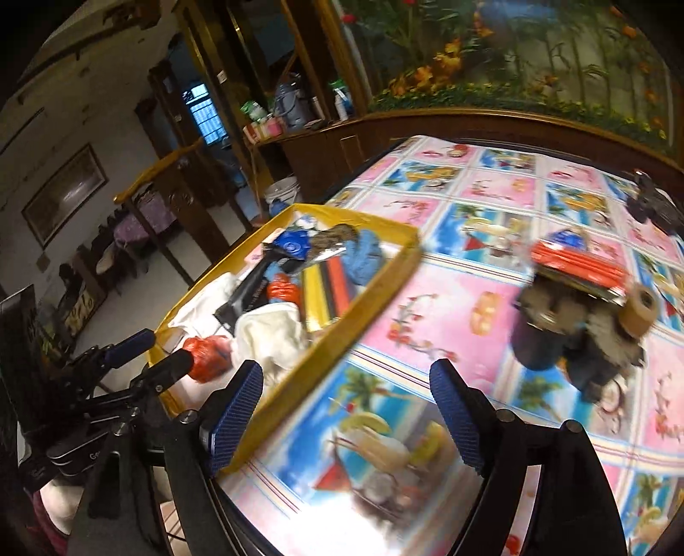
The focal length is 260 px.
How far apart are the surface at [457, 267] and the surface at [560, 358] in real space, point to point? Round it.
16 centimetres
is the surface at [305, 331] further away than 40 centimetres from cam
no
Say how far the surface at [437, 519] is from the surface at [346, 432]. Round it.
11 centimetres
